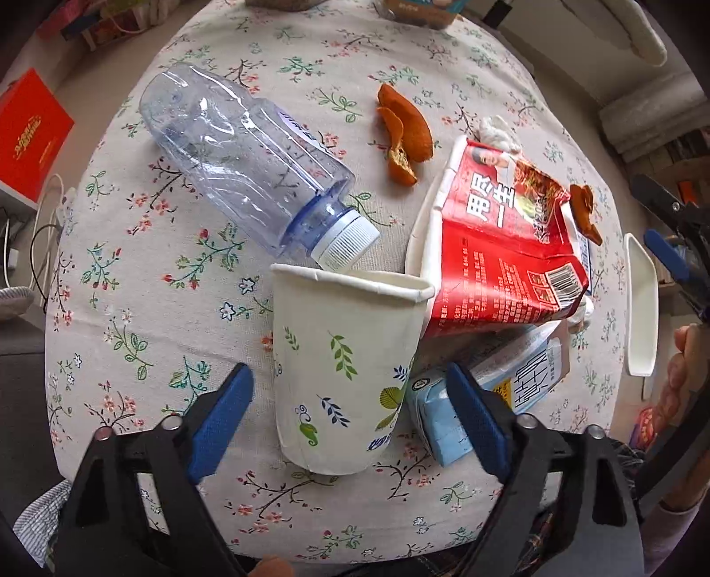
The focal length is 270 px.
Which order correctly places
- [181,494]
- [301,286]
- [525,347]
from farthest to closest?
[525,347] > [301,286] > [181,494]

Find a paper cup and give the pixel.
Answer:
(346, 373)

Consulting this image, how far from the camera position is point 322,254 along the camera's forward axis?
4.79 inches

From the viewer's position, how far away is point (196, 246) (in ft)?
0.462

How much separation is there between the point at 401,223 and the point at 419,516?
211mm

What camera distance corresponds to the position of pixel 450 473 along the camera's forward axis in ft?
0.507

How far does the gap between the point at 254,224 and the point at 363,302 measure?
0.070 meters

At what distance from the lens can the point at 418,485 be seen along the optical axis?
15.0 cm

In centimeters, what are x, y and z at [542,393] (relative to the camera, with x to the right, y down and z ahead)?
(12.8, 6.6, 13.9)

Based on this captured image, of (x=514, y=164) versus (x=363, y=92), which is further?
(x=363, y=92)

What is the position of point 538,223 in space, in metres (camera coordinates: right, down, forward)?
(0.112, -0.042, 0.130)

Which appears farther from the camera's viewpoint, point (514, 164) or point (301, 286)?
point (514, 164)

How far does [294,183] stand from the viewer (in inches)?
4.45

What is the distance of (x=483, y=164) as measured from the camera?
141 mm

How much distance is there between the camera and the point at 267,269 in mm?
148

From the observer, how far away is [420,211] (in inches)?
6.69

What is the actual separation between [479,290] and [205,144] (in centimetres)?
15.1

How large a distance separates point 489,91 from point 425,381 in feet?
0.965
